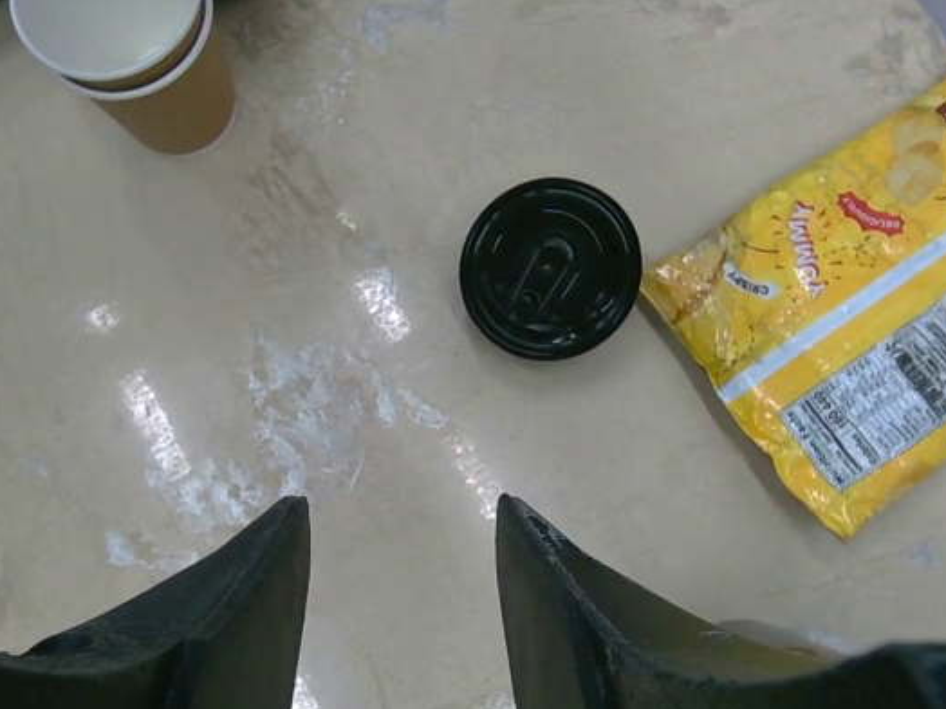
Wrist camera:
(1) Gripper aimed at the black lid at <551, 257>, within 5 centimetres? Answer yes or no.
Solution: No
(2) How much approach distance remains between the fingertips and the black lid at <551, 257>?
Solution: 22.1 centimetres
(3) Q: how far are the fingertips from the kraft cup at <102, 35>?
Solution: 31.4 centimetres
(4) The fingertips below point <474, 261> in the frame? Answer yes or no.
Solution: Yes
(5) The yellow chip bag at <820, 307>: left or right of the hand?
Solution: Right
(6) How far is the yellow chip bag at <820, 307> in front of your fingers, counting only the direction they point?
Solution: 20.1 centimetres
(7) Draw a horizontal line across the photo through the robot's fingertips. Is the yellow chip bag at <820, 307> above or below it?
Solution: Above
